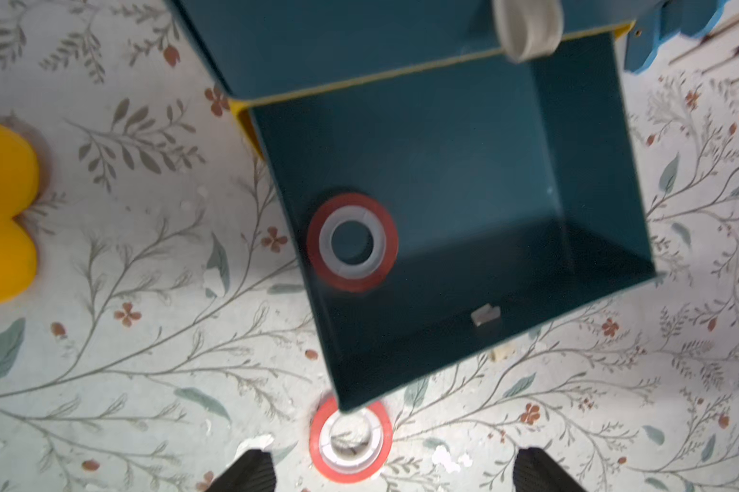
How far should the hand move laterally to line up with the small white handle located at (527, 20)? 3.4 centimeters to the right
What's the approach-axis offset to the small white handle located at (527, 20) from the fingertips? 4.3 centimeters
